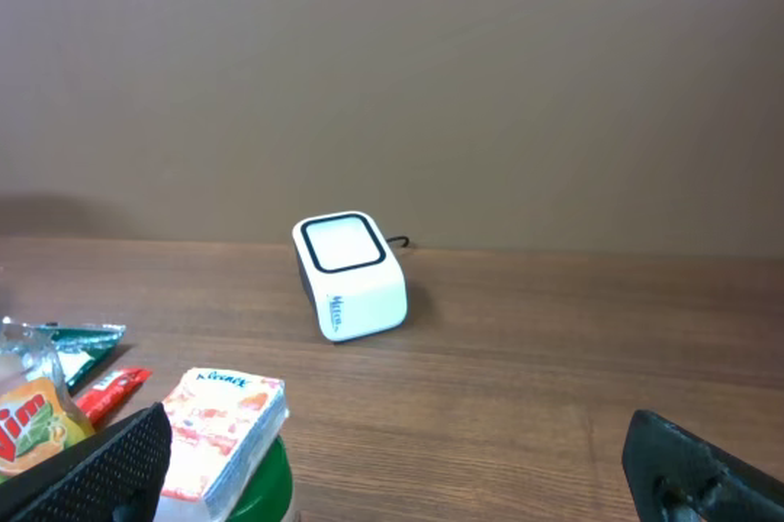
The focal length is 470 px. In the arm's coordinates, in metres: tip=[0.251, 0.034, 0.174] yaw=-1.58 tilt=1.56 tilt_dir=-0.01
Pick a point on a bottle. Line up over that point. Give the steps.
Bottle: pixel (10, 418)
Going straight down, the gripper lands: below the image
Offset right in the image ≈ -0.197 m
Offset up in the image ≈ 0.105 m
Image right, in the arm's axes = (cos(yaw), sin(yaw)) = (cos(-1.58), sin(-1.58)) = (-0.009, -1.000)
Image up, in the arm's axes = (-sin(yaw), cos(yaw)) = (1.000, -0.009)
Move = offset right × image right + offset up × image up = -0.197 × (-0.009, -1.000) + 0.105 × (1.000, -0.009) = (0.107, 0.196) m
Goal = tip + move = (0.251, 0.034) + (0.107, 0.196) = (0.358, 0.230) m
Length of the move = √(0.107² + 0.196²) = 0.223 m
Lined up to begin with (within 0.02 m)? 0.223 ≥ 0.02, so no
